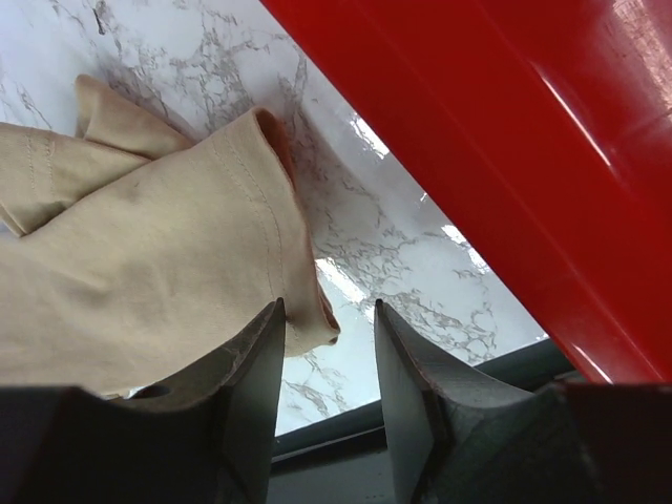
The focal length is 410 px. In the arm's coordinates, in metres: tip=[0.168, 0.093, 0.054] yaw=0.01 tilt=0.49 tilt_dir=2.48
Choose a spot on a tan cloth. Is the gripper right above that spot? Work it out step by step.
Tan cloth: at (143, 259)
Spot straight below the gripper: (368, 248)
Offset right in the picture ≈ -0.101 m
Offset up in the picture ≈ -0.009 m
Picture right, in the arm's axes = (cos(yaw), sin(yaw)) = (cos(0.01), sin(0.01)) = (1.000, 0.010)
Picture up, in the arm's axes = (-sin(yaw), cos(yaw)) = (-0.010, 1.000)
Move = offset right × picture right + offset up × picture up = -0.101 × (1.000, 0.010) + (-0.009) × (-0.010, 1.000) = (-0.101, -0.010) m
New position = tip + move = (0.168, 0.093) + (-0.101, -0.010) = (0.067, 0.083) m
Length of the move = √((-0.101)² + (-0.010)²) = 0.101 m
Lined up (within 0.02 m)? 0.101 ≥ 0.02, so no
